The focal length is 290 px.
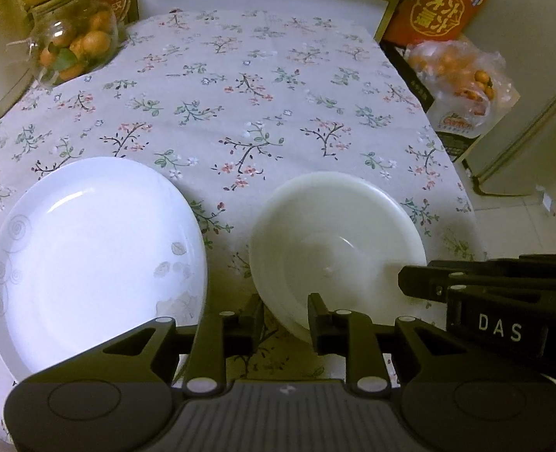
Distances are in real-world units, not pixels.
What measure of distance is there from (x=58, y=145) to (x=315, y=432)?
0.32 m

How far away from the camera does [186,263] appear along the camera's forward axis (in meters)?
0.17

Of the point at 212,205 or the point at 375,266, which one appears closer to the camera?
the point at 375,266

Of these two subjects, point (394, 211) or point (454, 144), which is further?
point (454, 144)

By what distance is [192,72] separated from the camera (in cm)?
29.6

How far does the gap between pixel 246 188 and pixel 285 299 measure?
113mm

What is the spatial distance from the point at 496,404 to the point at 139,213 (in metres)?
0.21

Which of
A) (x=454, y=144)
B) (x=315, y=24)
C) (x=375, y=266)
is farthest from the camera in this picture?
(x=454, y=144)

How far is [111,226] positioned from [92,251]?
0.076 feet

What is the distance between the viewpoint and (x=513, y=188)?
27.42 inches

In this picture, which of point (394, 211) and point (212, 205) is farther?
point (212, 205)

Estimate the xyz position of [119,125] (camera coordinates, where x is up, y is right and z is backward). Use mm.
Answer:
(102, -161, -247)

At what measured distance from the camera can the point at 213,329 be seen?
0.285 ft

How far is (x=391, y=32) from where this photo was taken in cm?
57.5

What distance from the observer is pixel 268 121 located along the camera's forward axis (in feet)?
0.90

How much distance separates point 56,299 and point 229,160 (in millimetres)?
185

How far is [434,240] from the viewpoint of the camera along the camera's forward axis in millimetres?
249

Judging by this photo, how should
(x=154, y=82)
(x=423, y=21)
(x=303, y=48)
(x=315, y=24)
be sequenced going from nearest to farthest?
(x=154, y=82)
(x=303, y=48)
(x=315, y=24)
(x=423, y=21)

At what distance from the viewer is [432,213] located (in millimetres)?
261

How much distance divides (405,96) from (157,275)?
0.36 m

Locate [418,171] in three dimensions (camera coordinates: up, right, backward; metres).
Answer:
(0.061, 0.152, -0.284)

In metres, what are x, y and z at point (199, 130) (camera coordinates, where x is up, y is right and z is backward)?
(0.092, -0.076, -0.260)

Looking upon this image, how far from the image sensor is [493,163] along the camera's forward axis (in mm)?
636
